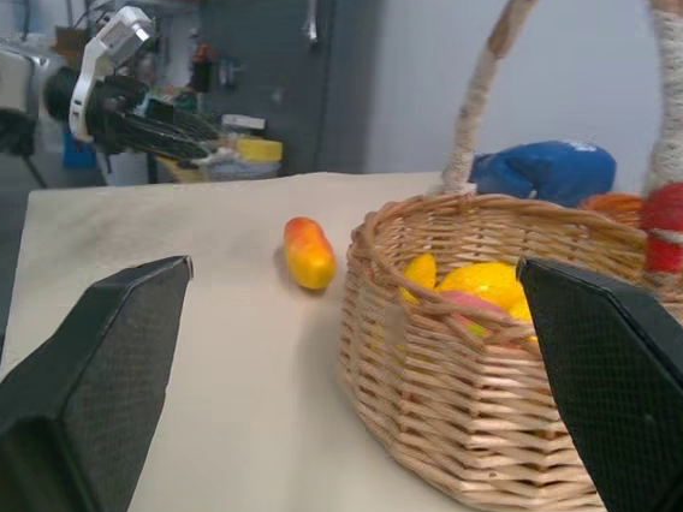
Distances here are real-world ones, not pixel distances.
Query: What's the length of the vector from the spot at <480, 358> to the spot at <93, 374>? Reply in plain English.
Result: Roughly 17 centimeters.
Query: What's the length of the vector from the spot at <605, 500> to the spot at <421, 397>? Reply in plain English.
Result: Roughly 15 centimeters.
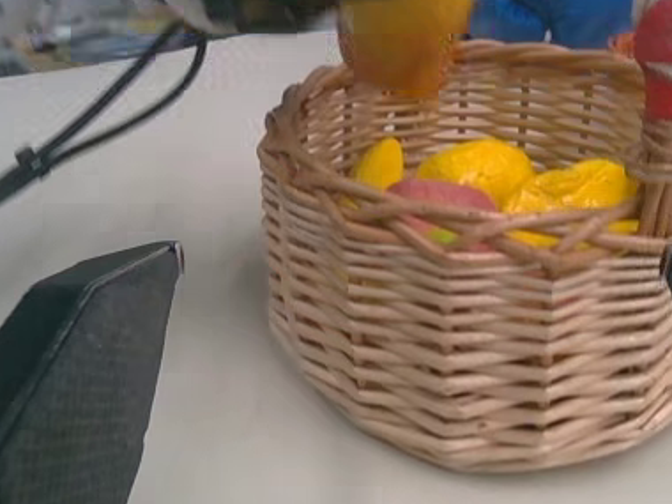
Query: What's the length of the vector from the spot at <648, 16> to the spot at <303, 407>? Reply in plain English.
Result: Roughly 18 centimeters.
Query: What's the length of the vector from the spot at <375, 39> to the spot at <450, 333>? Reply in plain English.
Result: Roughly 10 centimeters.
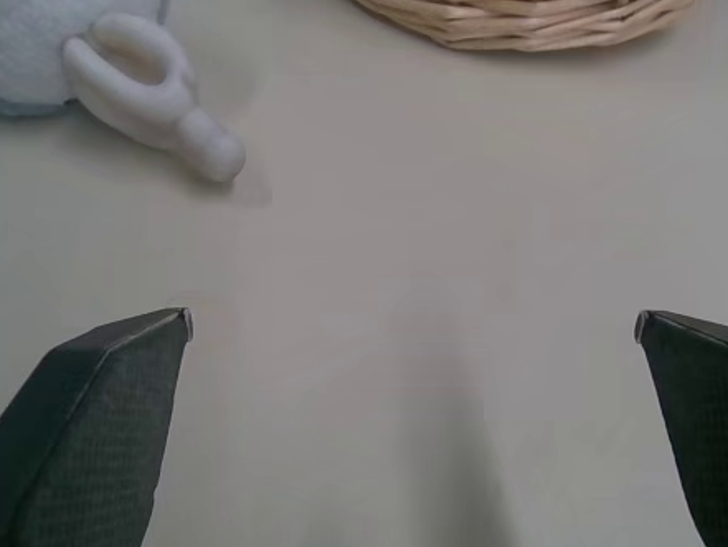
Query: What's the length of the vector from the spot at <226, 309> to the spot at <165, 50>? Reply in plain English.
Result: Roughly 7 centimeters.
Query: What's the length of the vector from the spot at <319, 337> to the spot at <75, 299>? Reply in plain English.
Result: Roughly 6 centimeters.
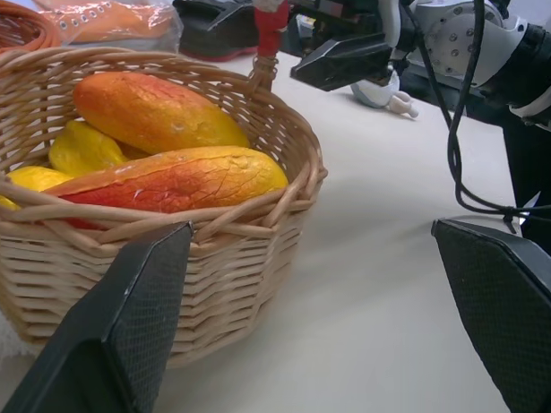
Query: What's the length of the vector from the spot at <160, 150> to the spot at <253, 148>? Reply in plain English.
Result: Roughly 8 centimeters.
Query: What's the length of the vector from the spot at <361, 114> to the spot at <227, 78>? Reply in plain English.
Result: Roughly 33 centimeters.
